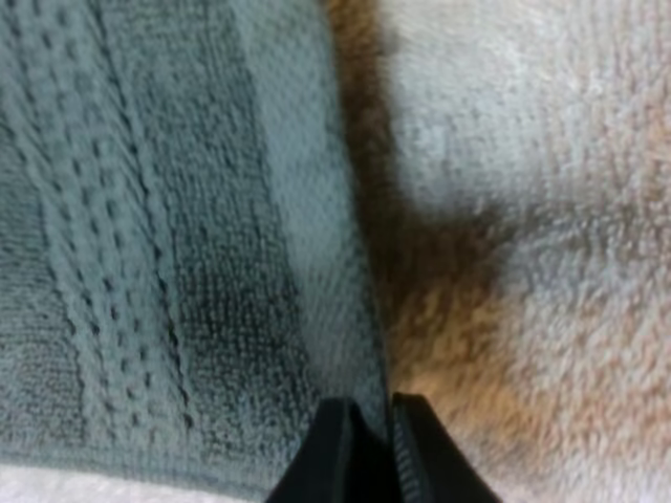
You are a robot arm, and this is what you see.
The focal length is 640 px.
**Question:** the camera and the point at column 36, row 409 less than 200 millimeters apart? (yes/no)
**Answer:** yes

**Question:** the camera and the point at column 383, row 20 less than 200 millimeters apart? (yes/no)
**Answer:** yes

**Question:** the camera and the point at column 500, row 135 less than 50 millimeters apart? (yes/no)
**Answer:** no

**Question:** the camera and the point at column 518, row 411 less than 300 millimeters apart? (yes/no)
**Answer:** yes

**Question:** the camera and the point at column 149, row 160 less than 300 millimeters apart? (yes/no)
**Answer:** yes

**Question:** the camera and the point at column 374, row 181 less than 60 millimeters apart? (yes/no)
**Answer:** no

